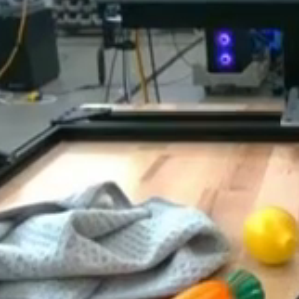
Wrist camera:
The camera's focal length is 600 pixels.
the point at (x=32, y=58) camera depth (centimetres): 379.6
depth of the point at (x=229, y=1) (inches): 37.8
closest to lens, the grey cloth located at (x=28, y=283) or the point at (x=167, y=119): grey cloth located at (x=28, y=283)
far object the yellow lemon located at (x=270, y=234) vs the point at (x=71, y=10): point at (x=71, y=10)
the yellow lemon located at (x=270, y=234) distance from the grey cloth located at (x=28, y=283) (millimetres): 175
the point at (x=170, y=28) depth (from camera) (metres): 1.035
